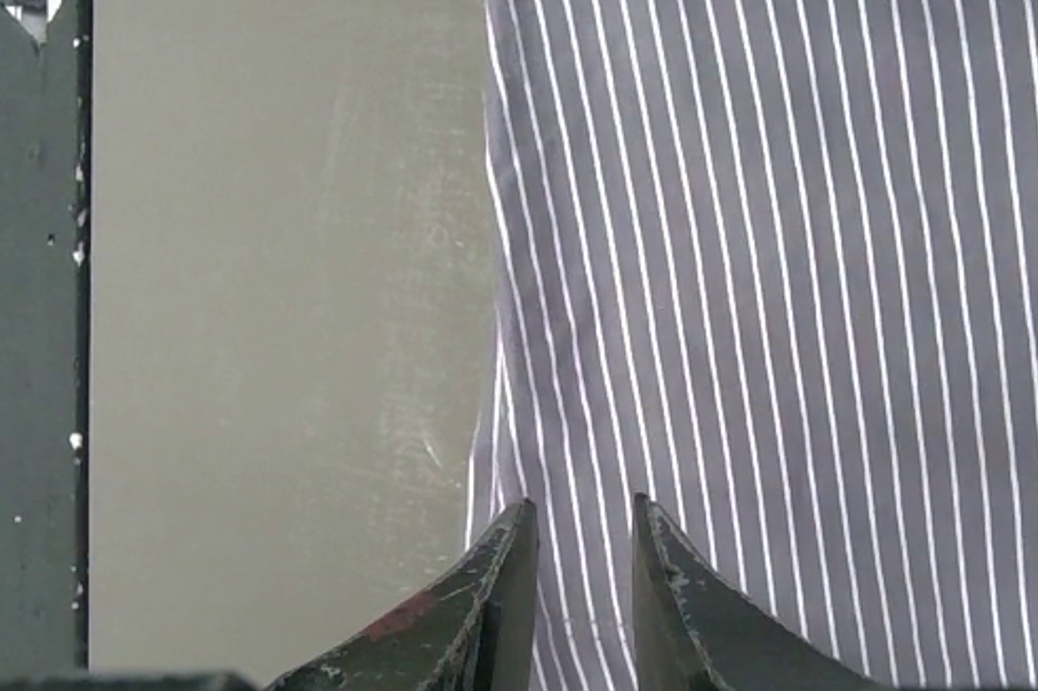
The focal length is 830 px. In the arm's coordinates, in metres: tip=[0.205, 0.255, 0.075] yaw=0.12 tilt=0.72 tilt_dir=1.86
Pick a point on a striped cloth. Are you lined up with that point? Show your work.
Striped cloth: pixel (884, 193)
Spot straight below the gripper: (624, 448)
Offset right in the image ≈ 0.060 m
Offset up in the image ≈ 0.063 m
Image right, in the arm's axes = (cos(yaw), sin(yaw)) = (cos(0.12), sin(0.12)) = (0.993, 0.120)
Image up, in the arm's axes = (-sin(yaw), cos(yaw)) = (-0.120, 0.993)
Move = offset right · image right + offset up · image up = 0.060 · (0.993, 0.120) + 0.063 · (-0.120, 0.993) = (0.052, 0.070) m
Goal = tip + move = (0.205, 0.255) + (0.052, 0.070) = (0.257, 0.325) m
Distance to move = √(0.052² + 0.070²) = 0.087 m
Lined up (within 0.02 m)? 0.087 ≥ 0.02, so no
